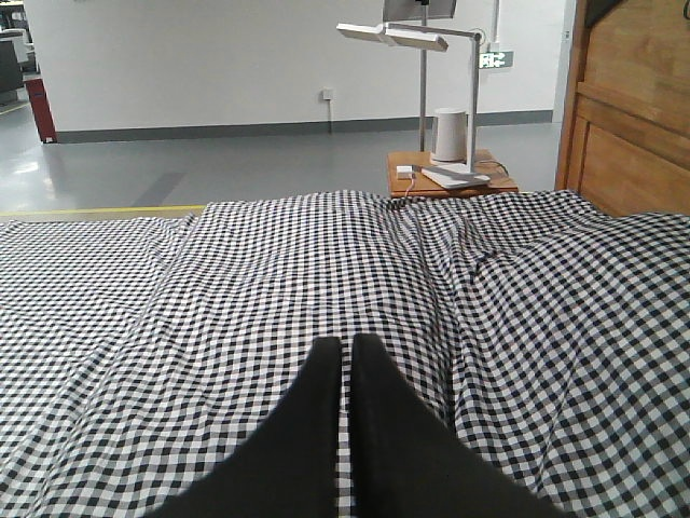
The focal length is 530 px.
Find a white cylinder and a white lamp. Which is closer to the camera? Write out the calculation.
White cylinder: at (450, 132), depth ≈ 185.6 cm
White lamp: at (394, 36), depth ≈ 129.5 cm
Compare the depths: 129.5 < 185.6
Answer: white lamp
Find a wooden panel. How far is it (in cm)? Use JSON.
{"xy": [631, 120], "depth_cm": 113.1}
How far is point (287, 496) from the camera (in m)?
0.061
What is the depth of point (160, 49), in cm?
442.1
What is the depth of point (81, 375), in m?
0.875
